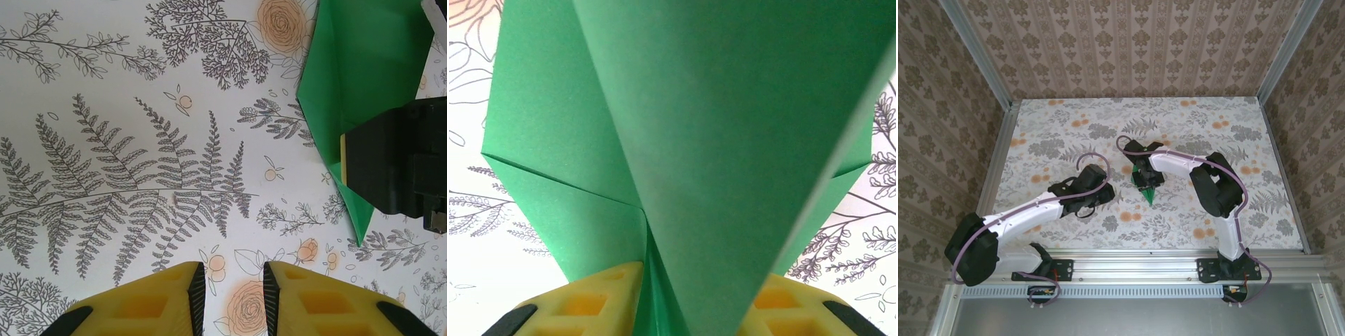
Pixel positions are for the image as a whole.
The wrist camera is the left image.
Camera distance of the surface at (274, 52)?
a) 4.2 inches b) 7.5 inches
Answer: b
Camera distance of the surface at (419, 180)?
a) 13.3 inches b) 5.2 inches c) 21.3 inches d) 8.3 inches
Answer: b
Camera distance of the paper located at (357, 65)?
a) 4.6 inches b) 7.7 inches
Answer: b
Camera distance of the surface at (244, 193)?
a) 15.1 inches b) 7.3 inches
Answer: b
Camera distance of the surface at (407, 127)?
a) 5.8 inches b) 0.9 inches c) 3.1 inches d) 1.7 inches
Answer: a
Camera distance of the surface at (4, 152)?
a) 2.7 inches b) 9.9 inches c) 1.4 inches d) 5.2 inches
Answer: d
